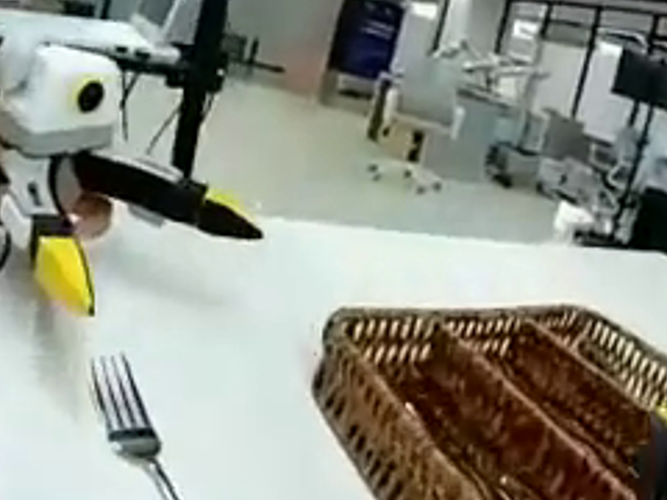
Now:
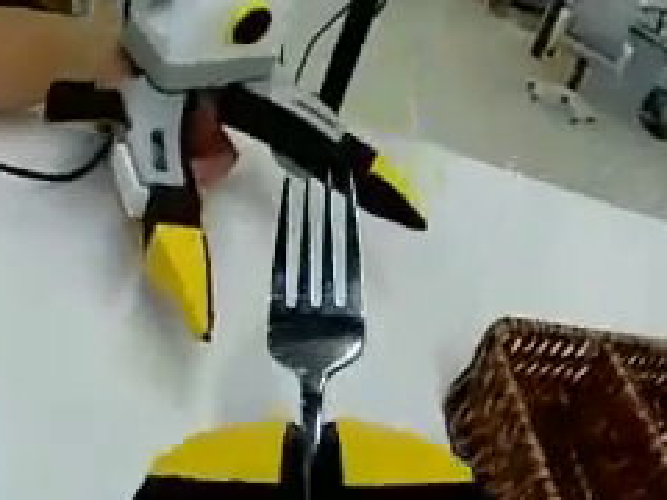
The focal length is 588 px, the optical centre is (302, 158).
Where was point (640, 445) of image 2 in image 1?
[491, 390]
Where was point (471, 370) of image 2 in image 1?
[324, 357]
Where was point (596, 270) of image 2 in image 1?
[434, 284]
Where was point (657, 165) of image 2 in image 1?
[512, 211]
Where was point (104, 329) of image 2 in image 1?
[19, 375]
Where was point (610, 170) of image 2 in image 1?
[464, 227]
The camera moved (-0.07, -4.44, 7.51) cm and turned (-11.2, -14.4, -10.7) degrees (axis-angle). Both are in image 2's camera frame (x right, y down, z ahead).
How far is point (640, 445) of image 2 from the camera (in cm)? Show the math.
Match in image 1: (491, 390)
Lens distortion: too large to triangulate
Estimated depth ≈ 23.2 cm
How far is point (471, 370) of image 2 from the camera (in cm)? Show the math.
Match in image 1: (324, 357)
Lens distortion: too large to triangulate
Estimated depth ≈ 27.2 cm
